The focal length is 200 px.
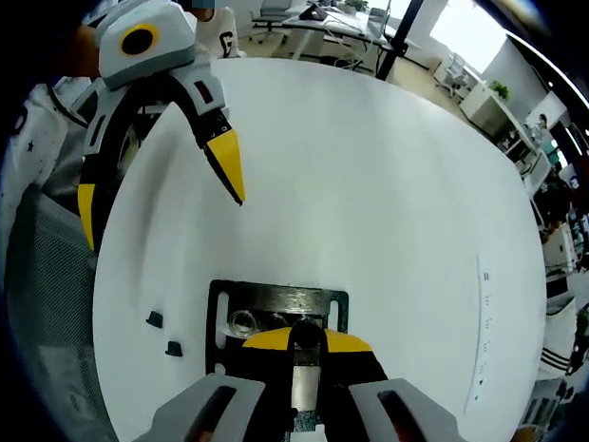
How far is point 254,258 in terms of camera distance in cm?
20.2

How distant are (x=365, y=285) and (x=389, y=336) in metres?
0.068

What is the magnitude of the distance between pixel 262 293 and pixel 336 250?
0.101 metres

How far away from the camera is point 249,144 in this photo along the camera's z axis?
259 millimetres

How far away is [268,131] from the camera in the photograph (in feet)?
0.891

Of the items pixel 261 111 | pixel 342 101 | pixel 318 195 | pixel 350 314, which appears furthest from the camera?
pixel 342 101

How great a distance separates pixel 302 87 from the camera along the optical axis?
1.090 ft

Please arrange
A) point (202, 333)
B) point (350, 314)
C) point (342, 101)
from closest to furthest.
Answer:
point (202, 333), point (350, 314), point (342, 101)

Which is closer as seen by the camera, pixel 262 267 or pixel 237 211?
pixel 262 267

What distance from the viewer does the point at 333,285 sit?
200mm

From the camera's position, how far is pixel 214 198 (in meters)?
0.222

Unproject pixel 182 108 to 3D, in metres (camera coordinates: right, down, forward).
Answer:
(-0.087, -0.088, 0.122)

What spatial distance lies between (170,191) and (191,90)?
0.481 ft

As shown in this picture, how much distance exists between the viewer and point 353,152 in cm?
27.5

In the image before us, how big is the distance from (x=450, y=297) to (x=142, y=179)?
467 millimetres

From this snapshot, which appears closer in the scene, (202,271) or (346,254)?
(202,271)

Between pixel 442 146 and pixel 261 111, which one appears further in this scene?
pixel 442 146

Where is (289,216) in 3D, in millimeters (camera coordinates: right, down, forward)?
(-6, -5, 224)

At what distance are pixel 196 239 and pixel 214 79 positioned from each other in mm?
160

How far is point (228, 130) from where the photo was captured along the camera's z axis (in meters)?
0.124

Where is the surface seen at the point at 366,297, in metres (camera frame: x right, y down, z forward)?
(0.078, 0.082, 0.199)

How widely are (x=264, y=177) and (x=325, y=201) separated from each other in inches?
3.10

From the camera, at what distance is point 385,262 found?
21.6 cm
